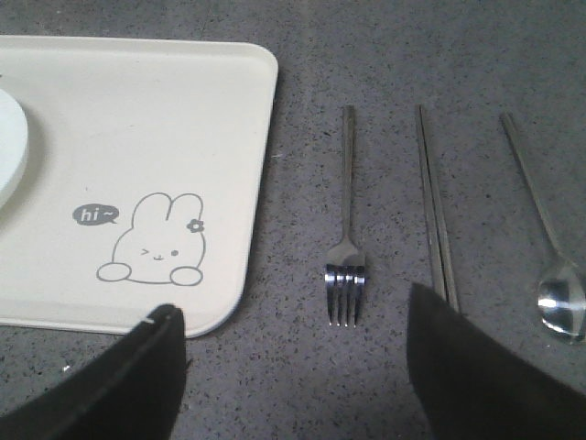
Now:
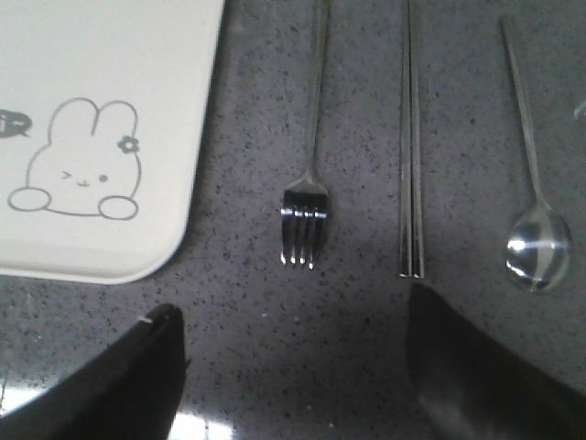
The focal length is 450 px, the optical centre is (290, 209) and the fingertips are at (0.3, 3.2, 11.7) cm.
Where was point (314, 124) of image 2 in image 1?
[348, 202]
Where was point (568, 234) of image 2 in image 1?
out of view
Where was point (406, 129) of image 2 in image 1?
[429, 204]
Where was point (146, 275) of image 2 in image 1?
[207, 331]
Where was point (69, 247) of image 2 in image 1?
[144, 309]
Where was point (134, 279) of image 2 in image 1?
[196, 334]
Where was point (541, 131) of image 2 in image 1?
[552, 201]
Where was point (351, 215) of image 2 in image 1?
[388, 277]
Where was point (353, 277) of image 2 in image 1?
[396, 332]
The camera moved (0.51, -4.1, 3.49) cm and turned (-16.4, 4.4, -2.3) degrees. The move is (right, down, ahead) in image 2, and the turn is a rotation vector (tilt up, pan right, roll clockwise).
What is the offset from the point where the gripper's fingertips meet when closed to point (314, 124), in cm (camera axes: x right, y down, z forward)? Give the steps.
In image 1: (348, 202)
Lens distortion: small
Corrected for the turn = (348, 202) rotated by (16.4, -4.4, 2.3) degrees = (318, 71)
Shift in y = 71 - 124 = -53 px
Pixels from centre = 71 - 209 = -138 px
Depth = (focal length × move down - pixels from centre × move ahead) / shift = (450 × (-4.1) - (-138) × 3.49) / (-53) = (-1845 - (-481.62)) / (-53) = -1363.38 / (-53) = 25.7 cm
Right of the camera = (x - centre x) × depth / focal length = (314 - 290) × 25.7 / 450 = 1.4 cm
Down from the camera = (y - centre y) × depth / focal length = (124 - 209) × 25.7 / 450 = -4.9 cm
From the fingertips = (right, down, depth) - fingertips = (1.4, -4.9, 25.7) - (0.3, 3.2, 11.7) = (1.1, -8.1, 14.0) cm
Between the fingers? no
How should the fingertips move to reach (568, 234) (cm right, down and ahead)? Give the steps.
In image 1: out of view, so can't triangulate
Depth ≈ 25.1 cm
Right of the camera ≈ 15.3 cm
Down from the camera ≈ 1.4 cm
From the fingertips = (right, down, depth) - fingertips = (15.3, 1.4, 25.1) - (0.3, 3.2, 11.7) = (15.0, -1.8, 13.4) cm
Between the fingers? no
